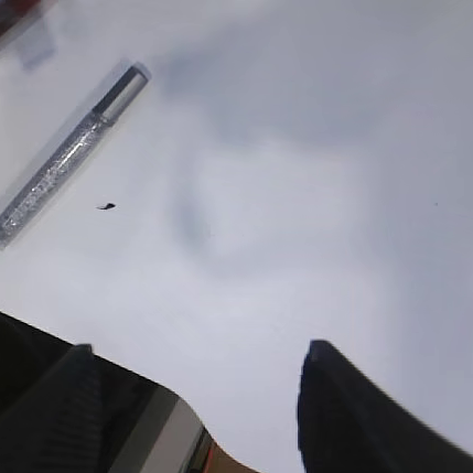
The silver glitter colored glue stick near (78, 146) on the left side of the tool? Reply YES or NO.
YES
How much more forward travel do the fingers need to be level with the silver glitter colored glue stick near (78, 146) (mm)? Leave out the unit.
192
